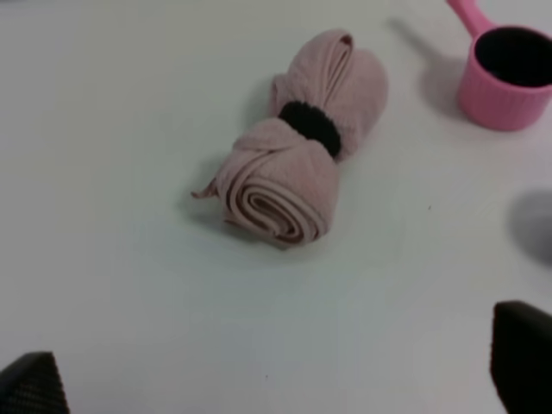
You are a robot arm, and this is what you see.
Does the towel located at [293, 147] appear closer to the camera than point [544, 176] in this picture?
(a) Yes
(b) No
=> a
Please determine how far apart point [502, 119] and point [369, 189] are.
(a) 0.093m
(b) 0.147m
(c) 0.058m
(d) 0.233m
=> b
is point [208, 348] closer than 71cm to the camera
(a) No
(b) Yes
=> b
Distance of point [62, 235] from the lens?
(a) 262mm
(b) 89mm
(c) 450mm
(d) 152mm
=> c
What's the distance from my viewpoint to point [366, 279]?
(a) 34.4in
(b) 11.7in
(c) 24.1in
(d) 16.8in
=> d
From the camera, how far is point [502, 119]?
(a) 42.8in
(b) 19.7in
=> b
